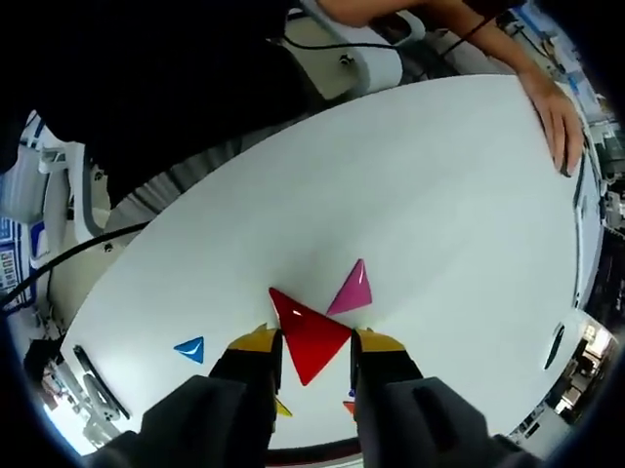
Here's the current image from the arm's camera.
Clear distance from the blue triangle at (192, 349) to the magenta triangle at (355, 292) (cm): 9.5
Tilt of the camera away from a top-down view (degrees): 4
